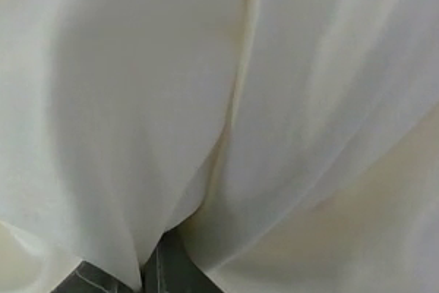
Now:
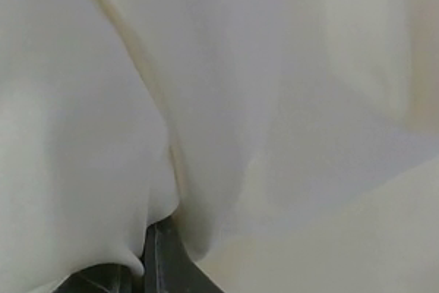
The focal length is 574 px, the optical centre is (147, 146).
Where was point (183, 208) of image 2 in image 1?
moved
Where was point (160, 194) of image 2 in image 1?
moved
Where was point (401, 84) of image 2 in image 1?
out of view
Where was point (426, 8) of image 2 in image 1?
out of view
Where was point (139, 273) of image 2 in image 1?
on the gripper
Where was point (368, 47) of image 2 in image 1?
out of view
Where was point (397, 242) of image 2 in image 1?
out of view
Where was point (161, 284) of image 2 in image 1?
on the gripper
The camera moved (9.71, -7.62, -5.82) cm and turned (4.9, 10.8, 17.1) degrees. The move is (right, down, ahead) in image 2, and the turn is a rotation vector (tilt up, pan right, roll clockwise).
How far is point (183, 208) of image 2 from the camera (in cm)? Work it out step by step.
Same point in image 1: it moved, so can't triangulate
Depth ~ 15.0 cm
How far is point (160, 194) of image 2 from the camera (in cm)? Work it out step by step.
Same point in image 1: it moved, so can't triangulate
Depth ~ 14.4 cm
